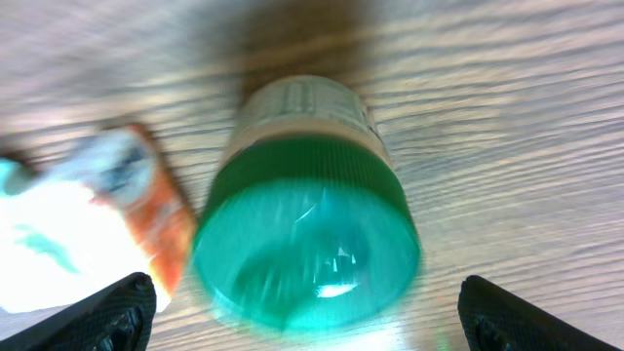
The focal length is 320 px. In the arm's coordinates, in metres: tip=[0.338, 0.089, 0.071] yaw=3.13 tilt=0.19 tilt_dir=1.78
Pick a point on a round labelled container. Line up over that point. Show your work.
Round labelled container: pixel (306, 262)
Going straight down, the gripper lands at: (308, 290)
Error right in the picture ≈ 0.000 m
Error up in the picture ≈ 0.014 m
Picture right, in the arm's axes = (cos(yaw), sin(yaw)) = (cos(3.13), sin(3.13)) = (-1.000, 0.012)
Picture up, in the arm's axes = (-sin(yaw), cos(yaw)) = (-0.012, -1.000)
Move = error right × picture right + error up × picture up = 0.000 × (-1.000, 0.012) + 0.014 × (-0.012, -1.000) = (0.000, -0.014) m
Target = tip + move = (0.338, 0.089) + (0.000, -0.014) = (0.338, 0.075) m
Length of the move = √(0.000² + (-0.014)²) = 0.014 m
Lined up already (within 0.02 m)? 0.014 < 0.02, so yes
